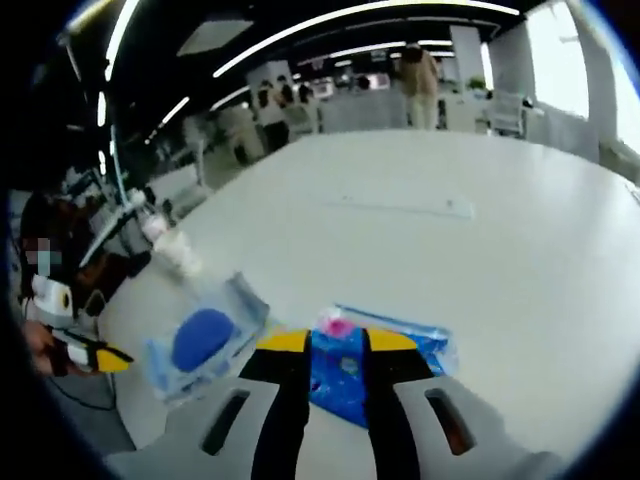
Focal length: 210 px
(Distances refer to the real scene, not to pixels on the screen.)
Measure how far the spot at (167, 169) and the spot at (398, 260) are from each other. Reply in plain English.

The Euclidean distance from the spot at (167, 169) to the spot at (398, 260) measures 4823mm.

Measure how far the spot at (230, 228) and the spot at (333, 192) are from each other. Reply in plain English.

The Euclidean distance from the spot at (230, 228) to the spot at (333, 192) measures 237mm.

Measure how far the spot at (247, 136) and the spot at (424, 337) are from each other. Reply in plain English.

The Euclidean distance from the spot at (247, 136) to the spot at (424, 337) measures 4439mm.

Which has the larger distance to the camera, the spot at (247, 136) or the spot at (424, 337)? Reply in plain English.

Of the spot at (247, 136) and the spot at (424, 337), the one sitting further away is the spot at (247, 136).

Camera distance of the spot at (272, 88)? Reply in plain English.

Relative to the camera, the spot at (272, 88) sits at a depth of 2438mm.

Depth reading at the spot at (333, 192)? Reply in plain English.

The spot at (333, 192) appears at a camera distance of 440mm.

